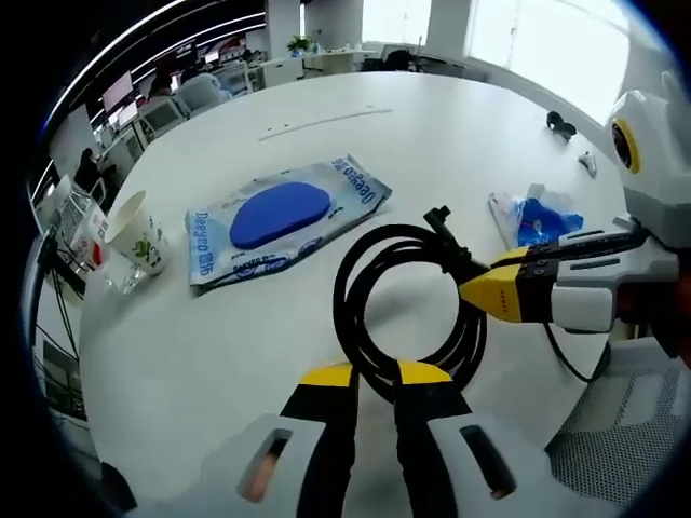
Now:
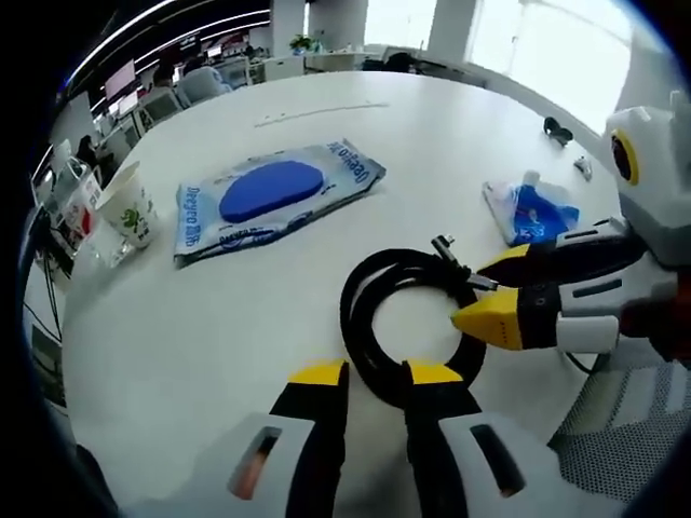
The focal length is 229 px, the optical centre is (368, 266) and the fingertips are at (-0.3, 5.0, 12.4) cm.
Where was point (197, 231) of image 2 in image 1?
[210, 260]
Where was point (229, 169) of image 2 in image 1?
[236, 192]
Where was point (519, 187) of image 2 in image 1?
[524, 201]
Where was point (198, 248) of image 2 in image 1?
[212, 278]
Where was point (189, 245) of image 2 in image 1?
[203, 274]
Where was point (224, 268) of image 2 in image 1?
[238, 296]
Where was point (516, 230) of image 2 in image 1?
[520, 244]
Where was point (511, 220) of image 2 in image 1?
[515, 235]
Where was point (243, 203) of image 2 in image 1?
[253, 229]
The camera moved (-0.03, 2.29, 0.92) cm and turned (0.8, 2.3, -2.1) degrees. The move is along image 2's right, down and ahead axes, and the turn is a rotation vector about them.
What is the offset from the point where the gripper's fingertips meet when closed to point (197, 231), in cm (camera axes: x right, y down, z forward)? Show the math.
In image 1: (210, 260)
Lens distortion: too large to triangulate
Estimated depth ≈ 17.2 cm
Right of the camera ≈ -16.3 cm
Down from the camera ≈ -3.3 cm
From the fingertips = (right, down, depth) - fingertips = (-16.3, -3.3, 17.2) - (-0.3, 5.0, 12.4) = (-16.0, -8.3, 4.8) cm
Between the fingers? no
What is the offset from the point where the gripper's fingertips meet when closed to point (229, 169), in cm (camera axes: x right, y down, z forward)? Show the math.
In image 1: (236, 192)
Lens distortion: too large to triangulate
Estimated depth ≈ 22.2 cm
Right of the camera ≈ -16.8 cm
Down from the camera ≈ -11.7 cm
From the fingertips = (right, down, depth) - fingertips = (-16.8, -11.7, 22.2) - (-0.3, 5.0, 12.4) = (-16.5, -16.7, 9.8) cm
Between the fingers? no
